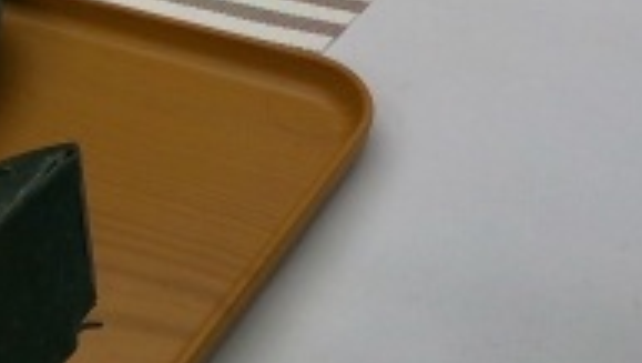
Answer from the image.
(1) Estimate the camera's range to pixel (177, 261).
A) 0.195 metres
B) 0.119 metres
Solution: A) 0.195 metres
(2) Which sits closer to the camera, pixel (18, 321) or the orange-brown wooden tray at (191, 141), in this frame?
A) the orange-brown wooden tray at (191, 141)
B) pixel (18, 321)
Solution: B) pixel (18, 321)
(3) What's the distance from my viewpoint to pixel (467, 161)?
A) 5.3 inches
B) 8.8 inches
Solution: B) 8.8 inches
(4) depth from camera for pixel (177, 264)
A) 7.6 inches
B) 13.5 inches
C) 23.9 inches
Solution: A) 7.6 inches
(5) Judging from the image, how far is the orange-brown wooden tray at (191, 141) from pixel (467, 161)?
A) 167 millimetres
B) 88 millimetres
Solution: B) 88 millimetres
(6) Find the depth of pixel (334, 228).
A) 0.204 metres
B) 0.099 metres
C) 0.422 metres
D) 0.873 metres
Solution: A) 0.204 metres
